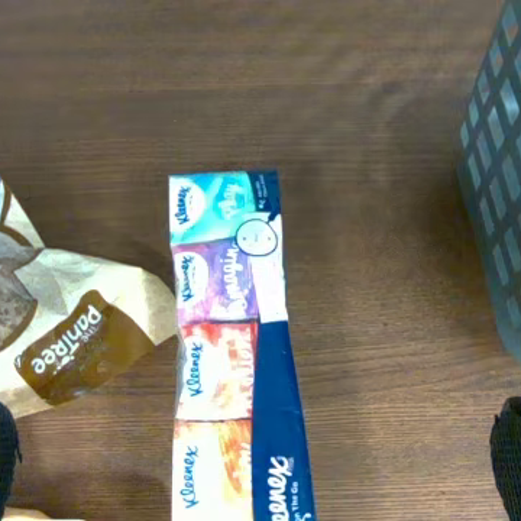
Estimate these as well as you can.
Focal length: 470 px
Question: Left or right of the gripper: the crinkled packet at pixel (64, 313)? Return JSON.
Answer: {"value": "left"}

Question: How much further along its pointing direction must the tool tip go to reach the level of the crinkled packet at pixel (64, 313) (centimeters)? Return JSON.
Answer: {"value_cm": 17.6}

